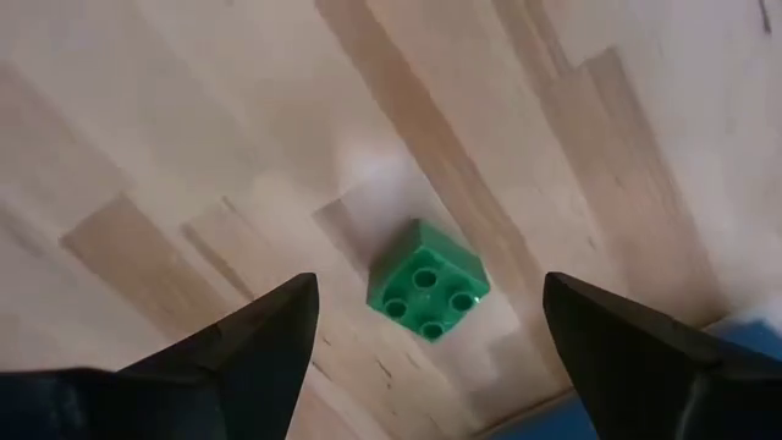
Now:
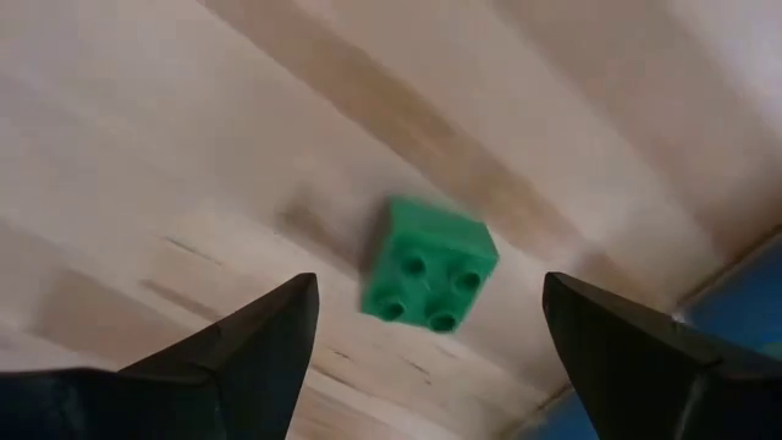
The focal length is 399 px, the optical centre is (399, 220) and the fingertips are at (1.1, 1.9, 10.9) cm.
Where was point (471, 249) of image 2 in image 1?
[470, 276]
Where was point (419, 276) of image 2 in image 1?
[425, 288]
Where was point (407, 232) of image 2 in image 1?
[425, 250]
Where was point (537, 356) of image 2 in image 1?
[489, 382]
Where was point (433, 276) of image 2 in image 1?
[435, 291]
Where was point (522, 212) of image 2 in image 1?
[512, 259]
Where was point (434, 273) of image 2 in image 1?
[437, 288]
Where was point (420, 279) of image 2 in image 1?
[425, 290]
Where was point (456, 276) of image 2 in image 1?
[454, 295]
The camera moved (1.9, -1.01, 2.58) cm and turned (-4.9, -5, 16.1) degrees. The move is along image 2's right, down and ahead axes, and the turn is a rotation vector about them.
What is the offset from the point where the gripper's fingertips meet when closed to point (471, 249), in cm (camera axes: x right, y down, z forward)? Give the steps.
Same point in image 1: (470, 276)
Lens distortion: small
With the camera's turn undone = (470, 276) rotated by (4.9, 5, -16.1) degrees = (514, 216)
Shift in x = 514 − 471 = 43 px
Pixels from centre = 514 − 399 = 115 px
Depth = (focal length × move right − pixels from centre × move ahead) / shift = (399 × 1.9 − 115 × 2.58) / 43 = (758.1 − 296.7) / 43 = 461.4 / 43 = 10.7 cm
Right of the camera = (x − centre x) × depth / focal length = (471 − 399) × 10.7 / 399 = 1.9 cm
Down from the camera = (y − centre y) × depth / focal length = (249 − 220) × 10.7 / 399 = 0.8 cm
From the fingertips = (right, down, depth) − fingertips = (1.9, 0.8, 10.7) − (1.1, 1.9, 10.9) = (0.8, -1.1, -0.2) cm
Between the fingers? maybe
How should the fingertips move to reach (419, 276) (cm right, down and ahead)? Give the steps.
Same point in image 1: (425, 288)
Lens distortion: small
With the camera's turn undone = (425, 288) rotated by (4.9, 5, -16.1) degrees = (473, 240)
Shift in x = 473 − 419 = 54 px
Pixels from centre = 473 − 399 = 74 px
Depth = (focal length × move right − pixels from centre × move ahead) / shift = (399 × 1.9 − 74 × 2.58) / 54 = (758.1 − 190.92) / 54 = 567.18 / 54 = 10.5 cm
Right of the camera = (x − centre x) × depth / focal length = (419 − 399) × 10.5 / 399 = 0.5 cm
Down from the camera = (y − centre y) × depth / focal length = (276 − 220) × 10.5 / 399 = 1.5 cm
From the fingertips = (right, down, depth) − fingertips = (0.5, 1.5, 10.5) − (1.1, 1.9, 10.9) = (-0.6, -0.4, -0.4) cm
Between the fingers? yes
